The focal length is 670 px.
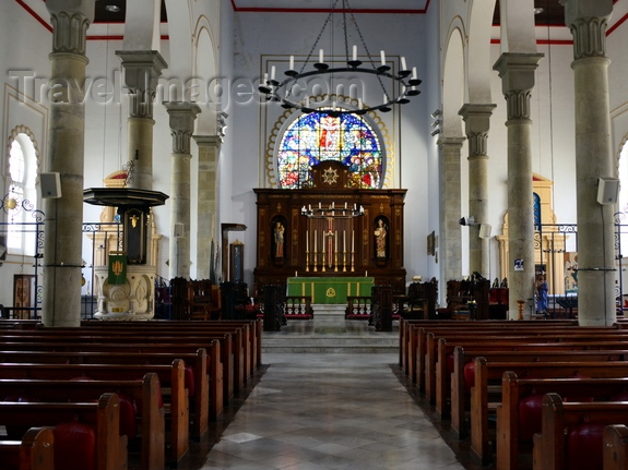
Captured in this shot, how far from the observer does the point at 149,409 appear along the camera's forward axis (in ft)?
12.9

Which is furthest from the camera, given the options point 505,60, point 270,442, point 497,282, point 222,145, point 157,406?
point 222,145

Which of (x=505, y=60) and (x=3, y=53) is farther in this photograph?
(x=3, y=53)

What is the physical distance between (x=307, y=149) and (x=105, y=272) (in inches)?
486

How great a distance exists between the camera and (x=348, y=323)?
17.3 meters

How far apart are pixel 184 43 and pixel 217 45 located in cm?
373

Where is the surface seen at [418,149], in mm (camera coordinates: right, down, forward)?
(3589, -2916, 22807)

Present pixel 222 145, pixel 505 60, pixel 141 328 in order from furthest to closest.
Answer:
pixel 222 145 > pixel 505 60 > pixel 141 328

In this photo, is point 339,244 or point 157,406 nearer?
point 157,406

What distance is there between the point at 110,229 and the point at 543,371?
58.6 feet

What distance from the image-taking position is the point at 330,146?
23.3 m

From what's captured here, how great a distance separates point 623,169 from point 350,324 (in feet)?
31.5

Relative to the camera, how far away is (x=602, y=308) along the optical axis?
8.75m

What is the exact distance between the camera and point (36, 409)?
3.09 meters

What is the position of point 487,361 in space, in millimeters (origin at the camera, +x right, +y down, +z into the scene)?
(1309, 955, 5017)

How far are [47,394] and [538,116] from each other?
67.7 ft

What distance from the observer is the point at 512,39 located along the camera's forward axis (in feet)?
39.8

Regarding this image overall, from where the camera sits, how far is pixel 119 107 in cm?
2185

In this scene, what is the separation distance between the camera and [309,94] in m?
22.9

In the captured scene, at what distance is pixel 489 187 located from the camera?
841 inches

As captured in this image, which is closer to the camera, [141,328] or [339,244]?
[141,328]

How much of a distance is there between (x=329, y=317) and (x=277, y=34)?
11.2 metres

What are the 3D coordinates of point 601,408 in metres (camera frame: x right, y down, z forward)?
(1.33, 0.80, 3.07)
